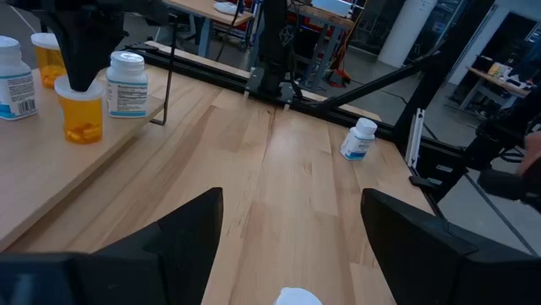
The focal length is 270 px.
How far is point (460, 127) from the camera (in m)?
3.719
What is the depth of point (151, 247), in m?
0.060
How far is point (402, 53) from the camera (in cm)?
497.8
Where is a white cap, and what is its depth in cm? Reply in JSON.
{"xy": [44, 39], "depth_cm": 36.9}
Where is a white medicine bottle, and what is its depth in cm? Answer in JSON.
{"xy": [359, 139], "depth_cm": 55.4}
